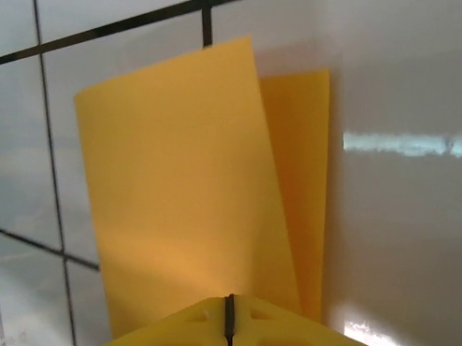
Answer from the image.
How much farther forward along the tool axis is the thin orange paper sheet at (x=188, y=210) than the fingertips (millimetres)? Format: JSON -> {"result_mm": 20}
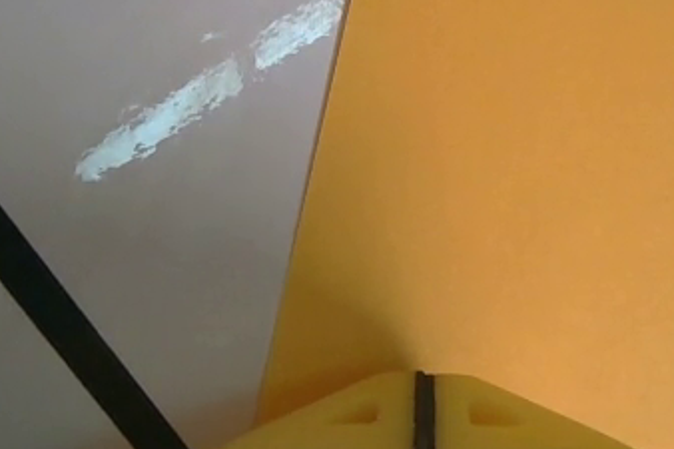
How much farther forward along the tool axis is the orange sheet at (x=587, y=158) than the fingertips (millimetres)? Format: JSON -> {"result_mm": 31}
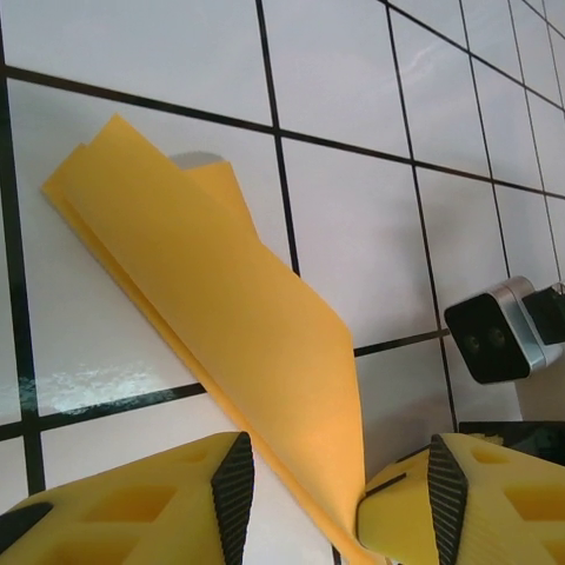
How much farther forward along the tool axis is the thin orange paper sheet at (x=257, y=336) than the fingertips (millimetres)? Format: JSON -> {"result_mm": 64}
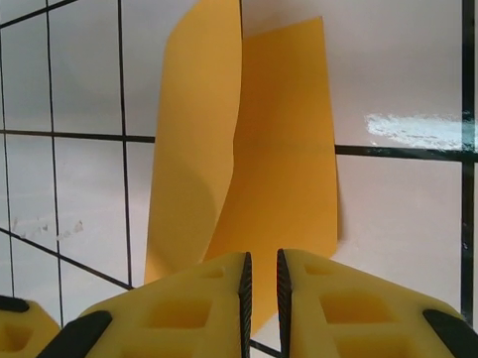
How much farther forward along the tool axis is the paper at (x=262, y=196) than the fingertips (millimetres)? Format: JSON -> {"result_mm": 82}
